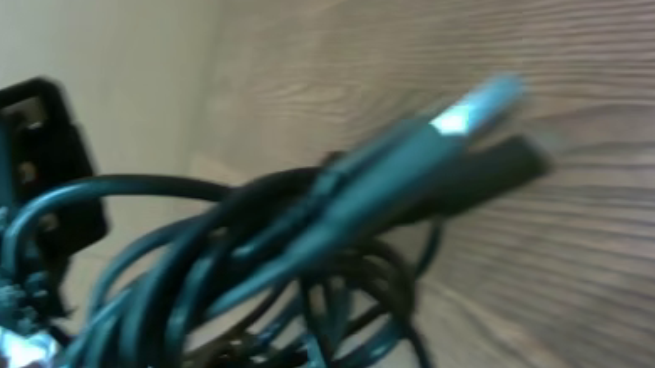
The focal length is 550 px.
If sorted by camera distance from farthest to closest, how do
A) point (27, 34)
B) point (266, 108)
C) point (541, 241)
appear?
point (27, 34) > point (266, 108) > point (541, 241)

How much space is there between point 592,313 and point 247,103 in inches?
21.07

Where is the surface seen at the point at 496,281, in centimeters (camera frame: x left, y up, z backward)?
(-9.2, -5.4, -31.5)

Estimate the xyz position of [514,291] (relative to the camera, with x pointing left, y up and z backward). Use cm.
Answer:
(-9.8, -5.7, -30.4)

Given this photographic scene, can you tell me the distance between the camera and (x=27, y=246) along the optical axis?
0.130 meters

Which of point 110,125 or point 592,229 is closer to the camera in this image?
point 592,229

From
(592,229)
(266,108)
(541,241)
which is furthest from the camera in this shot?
(266,108)

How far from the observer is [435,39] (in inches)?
16.15

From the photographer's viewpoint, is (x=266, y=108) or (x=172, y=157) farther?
(x=172, y=157)

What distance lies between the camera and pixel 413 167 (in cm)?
9.7

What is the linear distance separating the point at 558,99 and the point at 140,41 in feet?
2.438

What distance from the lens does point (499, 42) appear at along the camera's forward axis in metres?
0.356

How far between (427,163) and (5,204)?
118 mm

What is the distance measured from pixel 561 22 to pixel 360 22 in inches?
8.69

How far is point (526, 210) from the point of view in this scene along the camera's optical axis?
311 millimetres

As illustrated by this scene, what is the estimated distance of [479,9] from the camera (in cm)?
38.0

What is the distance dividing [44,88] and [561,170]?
0.250 m

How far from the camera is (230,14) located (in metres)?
0.883

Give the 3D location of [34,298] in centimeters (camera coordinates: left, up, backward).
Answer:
(7.4, -2.9, -12.8)

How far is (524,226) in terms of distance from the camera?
309 millimetres

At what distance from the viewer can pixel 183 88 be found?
0.926m

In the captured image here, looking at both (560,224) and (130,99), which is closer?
(560,224)
